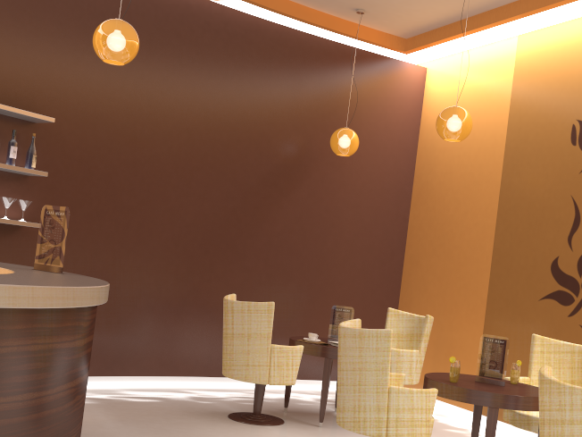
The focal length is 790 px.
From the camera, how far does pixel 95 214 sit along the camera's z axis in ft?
23.5

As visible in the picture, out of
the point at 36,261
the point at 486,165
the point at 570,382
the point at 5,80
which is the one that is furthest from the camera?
the point at 486,165

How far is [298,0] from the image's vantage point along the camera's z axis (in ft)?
26.7

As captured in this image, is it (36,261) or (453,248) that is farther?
(453,248)

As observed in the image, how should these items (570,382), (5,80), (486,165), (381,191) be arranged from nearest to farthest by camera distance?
(570,382), (5,80), (486,165), (381,191)

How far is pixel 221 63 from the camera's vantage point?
7.98 meters

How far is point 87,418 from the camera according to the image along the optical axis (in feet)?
19.4

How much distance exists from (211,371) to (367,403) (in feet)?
11.4

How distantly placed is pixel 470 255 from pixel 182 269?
2934 millimetres

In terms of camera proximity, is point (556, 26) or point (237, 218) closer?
point (556, 26)

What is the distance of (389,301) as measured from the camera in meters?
9.07

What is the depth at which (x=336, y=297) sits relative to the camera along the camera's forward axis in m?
8.75

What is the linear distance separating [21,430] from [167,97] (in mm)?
4563

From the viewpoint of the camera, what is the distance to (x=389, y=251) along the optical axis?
29.7 ft

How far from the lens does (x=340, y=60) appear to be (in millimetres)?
8744

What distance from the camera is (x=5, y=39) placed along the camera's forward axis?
6.47m

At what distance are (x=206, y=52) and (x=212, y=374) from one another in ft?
10.5

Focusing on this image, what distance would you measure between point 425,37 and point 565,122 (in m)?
2.09

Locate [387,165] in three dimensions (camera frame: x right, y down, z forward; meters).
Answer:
(1.11, -0.60, 9.05)

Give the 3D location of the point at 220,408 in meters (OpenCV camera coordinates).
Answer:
(-0.61, 1.67, 6.90)

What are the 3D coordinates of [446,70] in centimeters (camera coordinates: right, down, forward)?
(175, -166, 893)

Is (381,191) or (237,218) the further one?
(381,191)

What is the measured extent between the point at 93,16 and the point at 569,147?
4.38 m
